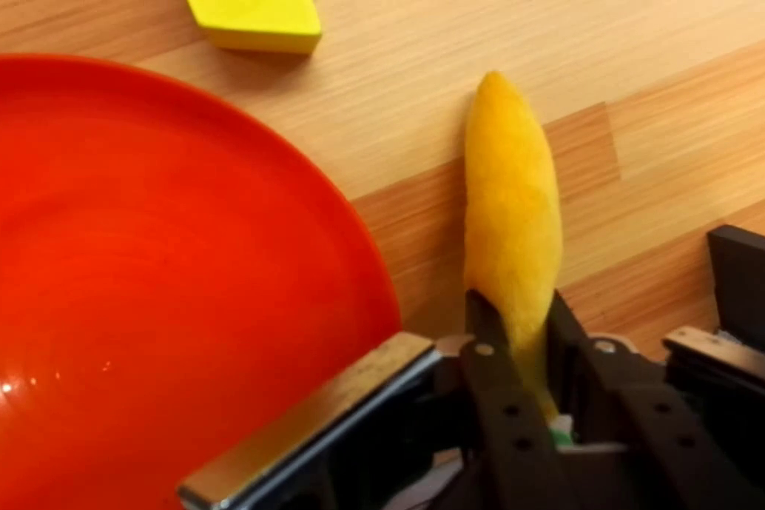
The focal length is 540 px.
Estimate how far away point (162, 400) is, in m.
0.18
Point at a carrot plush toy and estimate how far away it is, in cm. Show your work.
Position in the image: (513, 193)
Opposite edges: (465, 245), (563, 245)
Apparent size = 563 - 465 = 98 px
True size ≈ 2.8 cm
Depth = focal length * true size / apparent size = 540 * 2.8 / 98 = 15.4 cm
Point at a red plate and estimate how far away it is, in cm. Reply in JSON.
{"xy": [139, 260], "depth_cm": 16.6}
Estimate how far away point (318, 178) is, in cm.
15.8
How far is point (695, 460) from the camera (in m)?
0.08
